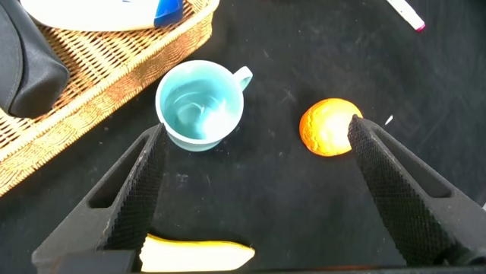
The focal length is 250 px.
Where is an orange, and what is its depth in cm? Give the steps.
Pixel: (327, 127)
Opposite edges: (318, 154), (338, 98)
Apparent size = √((338 − 318)² + (154 − 98)²) = 59 px
True size ≈ 7.1 cm
Distance = focal length × true size / apparent size = 250 × 7.1 / 59 = 30.1 cm
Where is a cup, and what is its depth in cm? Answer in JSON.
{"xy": [199, 104], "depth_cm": 30.9}
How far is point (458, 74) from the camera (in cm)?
43.0
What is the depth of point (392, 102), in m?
0.39
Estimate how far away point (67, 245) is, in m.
0.06
